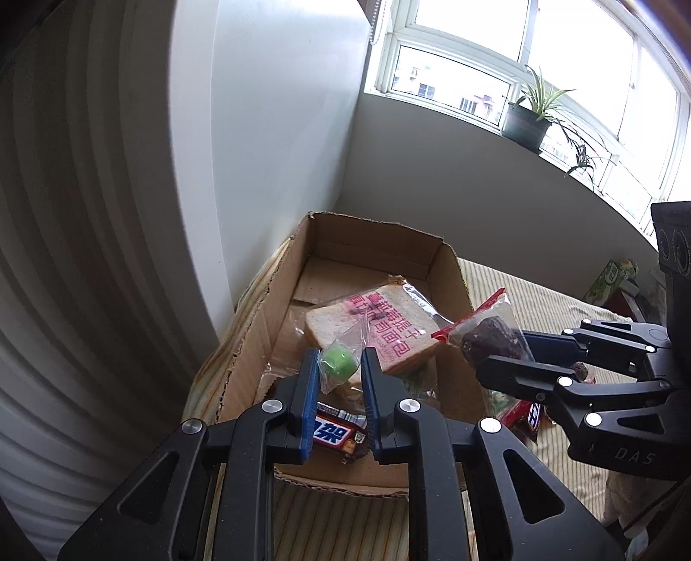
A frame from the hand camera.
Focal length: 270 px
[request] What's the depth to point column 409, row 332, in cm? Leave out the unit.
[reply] 21.0
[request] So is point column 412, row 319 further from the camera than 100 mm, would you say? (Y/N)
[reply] Y.
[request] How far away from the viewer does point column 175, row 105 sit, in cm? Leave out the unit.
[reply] 7.9
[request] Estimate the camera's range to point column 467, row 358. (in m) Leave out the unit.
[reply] 0.125
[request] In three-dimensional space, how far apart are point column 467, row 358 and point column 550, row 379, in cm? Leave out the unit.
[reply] 4.8
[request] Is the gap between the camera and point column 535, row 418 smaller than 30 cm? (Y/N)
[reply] Y.
